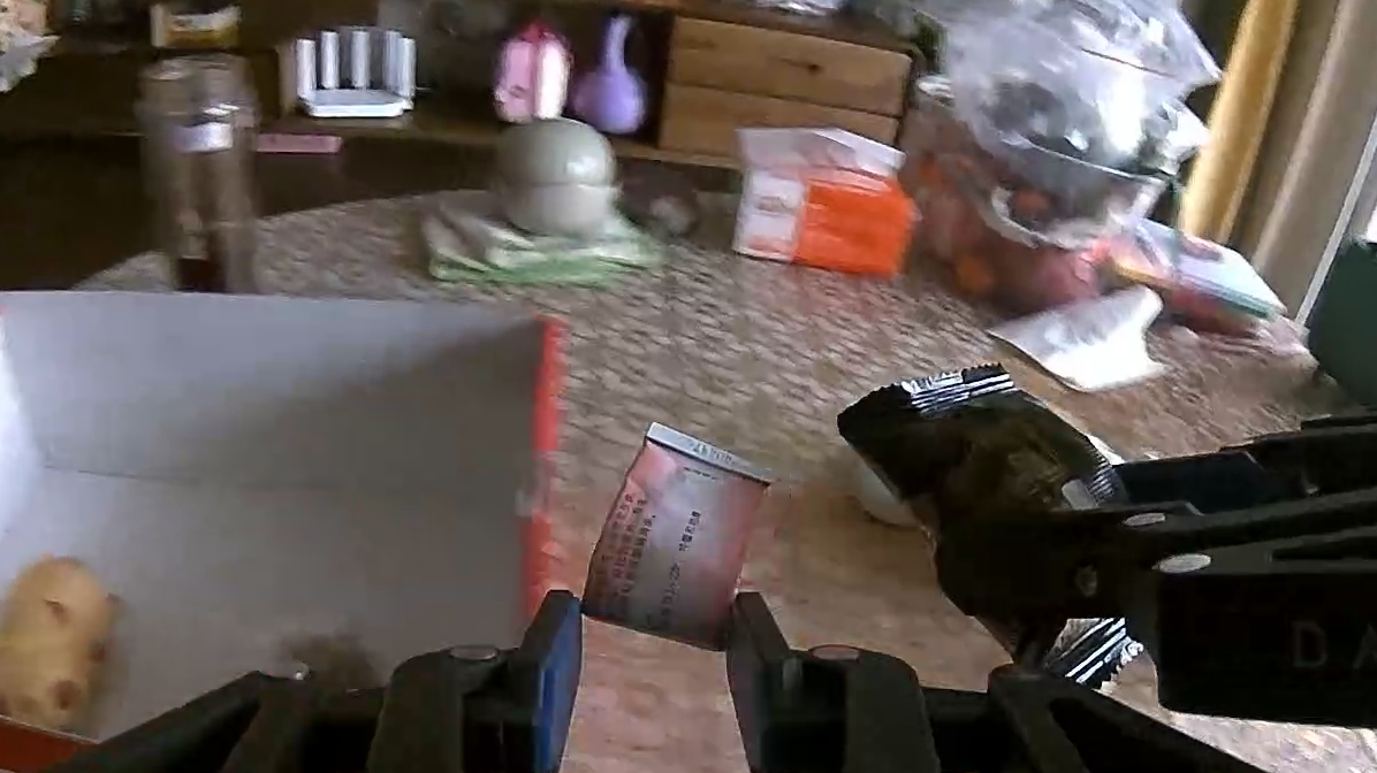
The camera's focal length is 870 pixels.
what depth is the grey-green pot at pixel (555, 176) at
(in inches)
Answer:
23.8 in.
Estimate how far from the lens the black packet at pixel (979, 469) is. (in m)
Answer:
0.163 m.
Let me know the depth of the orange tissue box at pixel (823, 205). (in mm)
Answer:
642 mm.
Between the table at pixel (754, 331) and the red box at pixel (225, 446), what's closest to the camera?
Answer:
The red box.
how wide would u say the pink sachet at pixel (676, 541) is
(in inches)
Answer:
1.1 in.
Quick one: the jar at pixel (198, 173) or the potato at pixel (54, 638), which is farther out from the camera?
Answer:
The jar.
